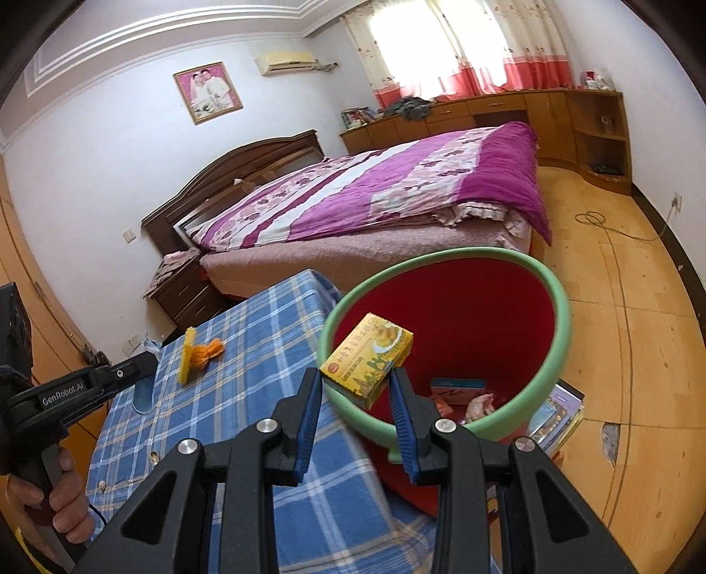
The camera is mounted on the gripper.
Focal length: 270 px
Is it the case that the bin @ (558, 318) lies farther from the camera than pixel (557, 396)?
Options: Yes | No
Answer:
No
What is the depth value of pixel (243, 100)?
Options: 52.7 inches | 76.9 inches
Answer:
76.9 inches
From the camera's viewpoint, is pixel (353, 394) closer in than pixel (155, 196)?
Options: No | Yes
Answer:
Yes
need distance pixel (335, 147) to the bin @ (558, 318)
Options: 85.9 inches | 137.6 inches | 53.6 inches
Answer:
137.6 inches
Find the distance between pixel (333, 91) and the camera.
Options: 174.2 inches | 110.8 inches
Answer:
110.8 inches
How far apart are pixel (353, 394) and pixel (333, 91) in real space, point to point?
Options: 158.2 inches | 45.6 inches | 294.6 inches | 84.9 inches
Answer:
158.2 inches
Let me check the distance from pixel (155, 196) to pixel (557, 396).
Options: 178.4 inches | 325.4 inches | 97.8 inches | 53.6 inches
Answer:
97.8 inches
